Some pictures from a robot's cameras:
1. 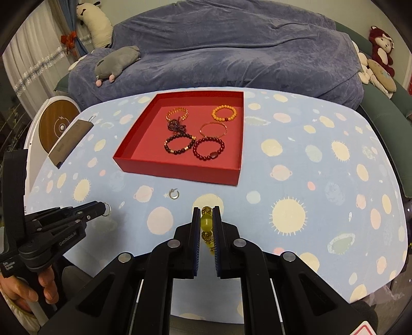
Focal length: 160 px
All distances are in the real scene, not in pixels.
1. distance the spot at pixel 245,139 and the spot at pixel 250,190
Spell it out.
Twelve centimetres.
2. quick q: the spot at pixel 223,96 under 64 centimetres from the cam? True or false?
True.
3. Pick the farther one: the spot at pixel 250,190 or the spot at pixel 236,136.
The spot at pixel 236,136.
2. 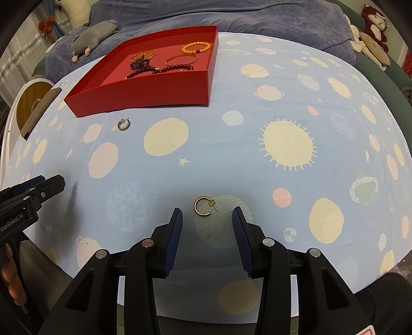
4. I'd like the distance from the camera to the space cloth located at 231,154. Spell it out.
Sixteen centimetres.
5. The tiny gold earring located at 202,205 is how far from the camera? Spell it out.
Fourteen centimetres.
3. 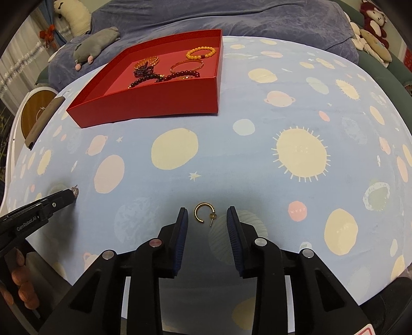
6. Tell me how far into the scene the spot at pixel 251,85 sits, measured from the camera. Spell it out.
Twenty centimetres.
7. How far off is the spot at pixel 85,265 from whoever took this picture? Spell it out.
Eleven centimetres.
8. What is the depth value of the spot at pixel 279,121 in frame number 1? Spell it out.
Thirty-five centimetres.
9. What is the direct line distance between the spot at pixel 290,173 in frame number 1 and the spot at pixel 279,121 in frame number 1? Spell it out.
Fifteen centimetres.
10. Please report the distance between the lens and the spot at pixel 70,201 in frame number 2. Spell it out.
Fourteen centimetres.
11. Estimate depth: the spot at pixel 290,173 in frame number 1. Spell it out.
Twenty-seven centimetres.
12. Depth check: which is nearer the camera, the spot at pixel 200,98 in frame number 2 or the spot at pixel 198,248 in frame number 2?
The spot at pixel 198,248 in frame number 2.
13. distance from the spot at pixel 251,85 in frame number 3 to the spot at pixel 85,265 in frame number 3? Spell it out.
Thirty-one centimetres.
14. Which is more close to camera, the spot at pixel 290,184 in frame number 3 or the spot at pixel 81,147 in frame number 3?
The spot at pixel 290,184 in frame number 3.
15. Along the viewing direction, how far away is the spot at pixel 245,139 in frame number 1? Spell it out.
Thirty-three centimetres.
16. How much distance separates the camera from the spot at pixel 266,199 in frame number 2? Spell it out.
Thirteen centimetres.
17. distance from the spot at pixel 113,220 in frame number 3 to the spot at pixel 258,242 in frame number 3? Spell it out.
Thirteen centimetres.
